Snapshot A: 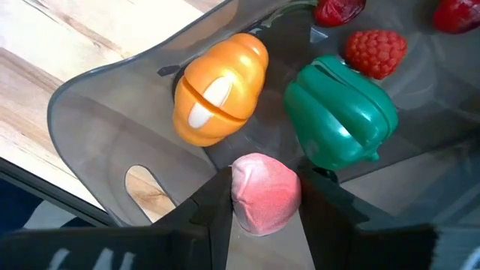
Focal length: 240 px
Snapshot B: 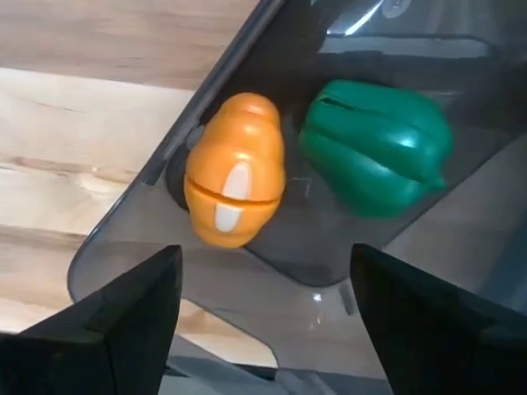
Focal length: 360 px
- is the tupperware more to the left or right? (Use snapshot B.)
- left
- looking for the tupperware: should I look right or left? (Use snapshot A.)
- right
